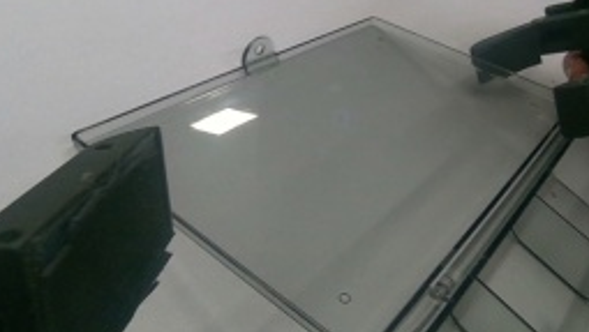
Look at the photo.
- camera depth of the point at (160, 19): 23.9 centimeters
- d(the point at (160, 19), the point at (70, 8)): 3.7 centimeters
- estimated 3D distance, the point at (169, 323) to the point at (151, 210): 7.8 centimeters
